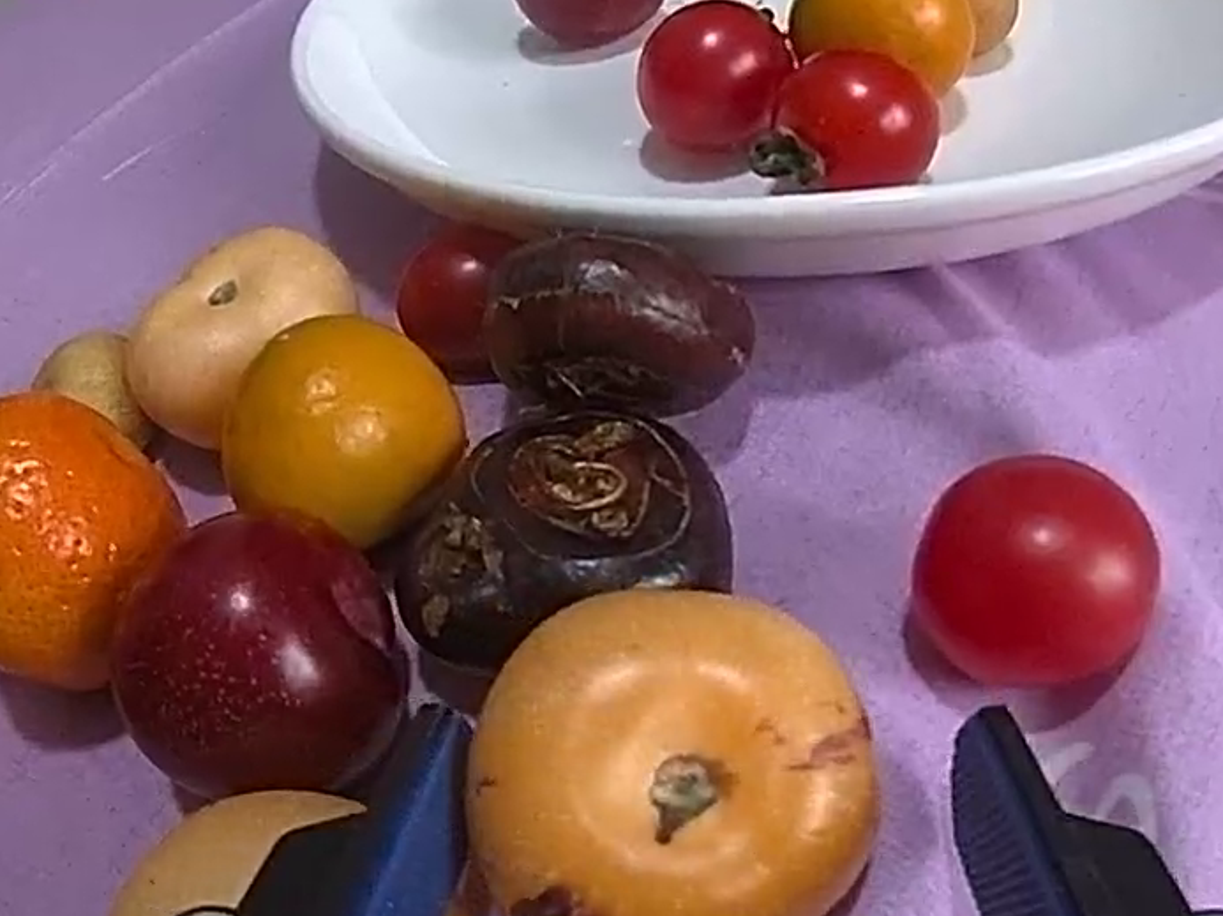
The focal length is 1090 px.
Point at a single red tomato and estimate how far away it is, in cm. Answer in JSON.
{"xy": [1033, 569], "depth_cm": 12.6}
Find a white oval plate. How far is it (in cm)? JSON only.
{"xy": [1170, 80], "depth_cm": 22.3}
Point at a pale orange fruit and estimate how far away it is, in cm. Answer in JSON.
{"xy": [671, 789], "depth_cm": 10.4}
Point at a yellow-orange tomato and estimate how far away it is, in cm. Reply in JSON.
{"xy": [883, 13], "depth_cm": 19.9}
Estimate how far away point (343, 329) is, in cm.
15.7
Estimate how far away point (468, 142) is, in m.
0.24
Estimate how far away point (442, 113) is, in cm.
24.2
